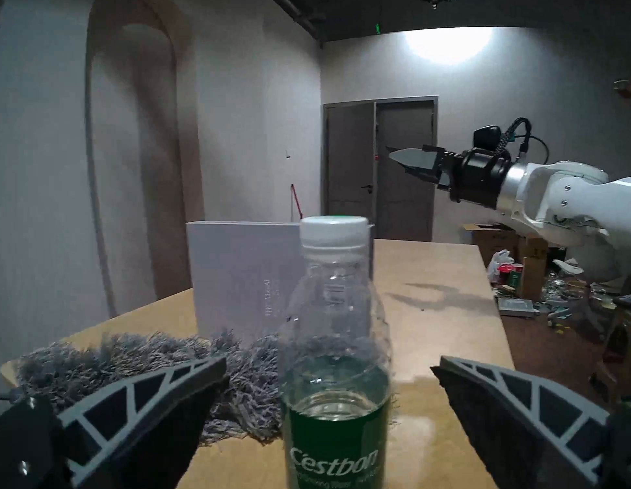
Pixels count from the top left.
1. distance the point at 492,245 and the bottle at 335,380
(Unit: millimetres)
3620 mm.
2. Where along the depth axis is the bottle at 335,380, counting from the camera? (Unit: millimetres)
137 mm.
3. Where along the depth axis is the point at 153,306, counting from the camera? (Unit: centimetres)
55.5 cm.
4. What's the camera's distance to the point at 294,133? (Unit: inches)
148.4 in.
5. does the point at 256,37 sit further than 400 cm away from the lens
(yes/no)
No.
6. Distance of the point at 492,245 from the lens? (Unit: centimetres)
322.0 cm.
